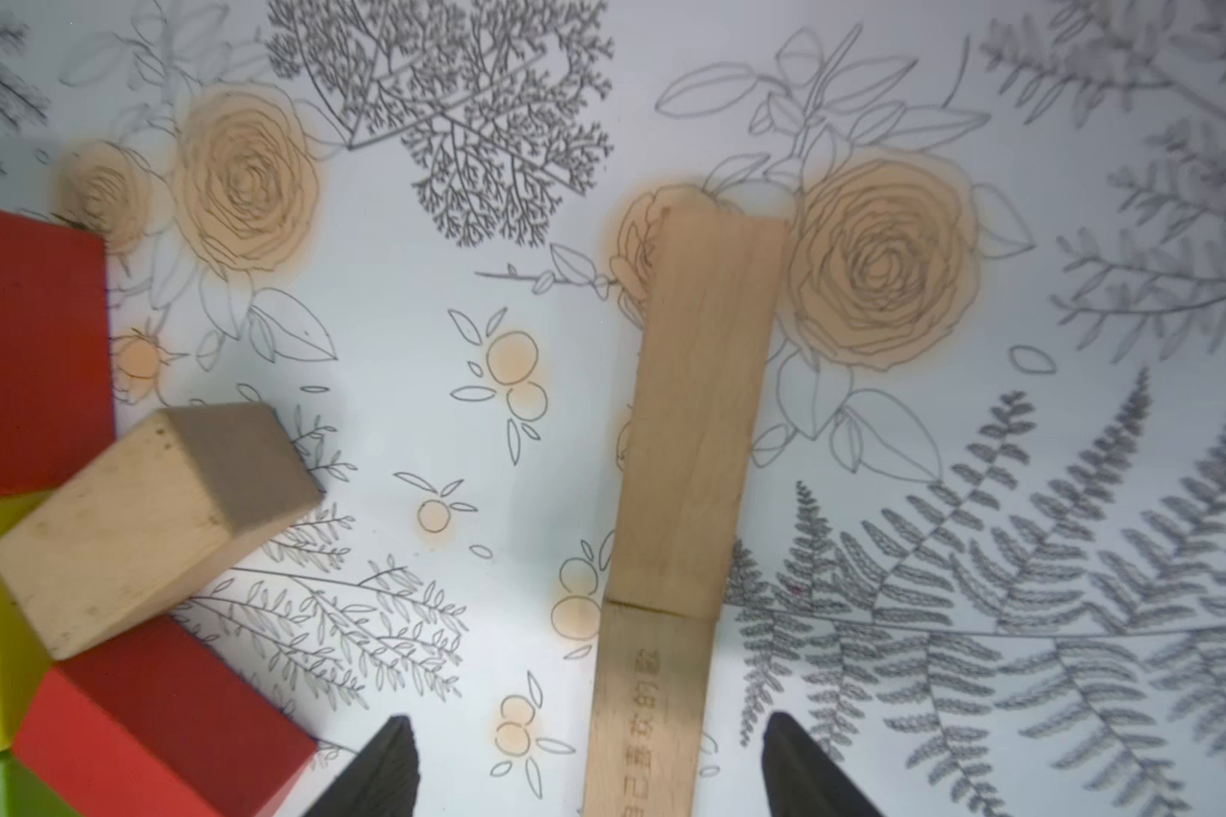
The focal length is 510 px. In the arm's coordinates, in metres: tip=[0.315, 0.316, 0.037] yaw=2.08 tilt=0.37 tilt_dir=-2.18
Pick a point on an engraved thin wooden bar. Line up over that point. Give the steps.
Engraved thin wooden bar: at (652, 741)
Where the gripper would land: (598, 685)
Offset right in the image ≈ 0.012 m
Offset up in the image ≈ -0.011 m
Image right, in the arm's axes = (cos(yaw), sin(yaw)) = (cos(2.08), sin(2.08)) = (-0.487, 0.873)
Image up, in the arm's axes = (-sin(yaw), cos(yaw)) = (-0.873, -0.487)
Move = offset right × image right + offset up × image up = 0.012 × (-0.487, 0.873) + (-0.011) × (-0.873, -0.487) = (0.004, 0.016) m
New position = tip + move = (0.315, 0.316) + (0.004, 0.016) = (0.319, 0.332) m
Length of the move = √(0.004² + 0.016²) = 0.016 m
Already lined up (within 0.02 m)? 0.016 < 0.02, so yes
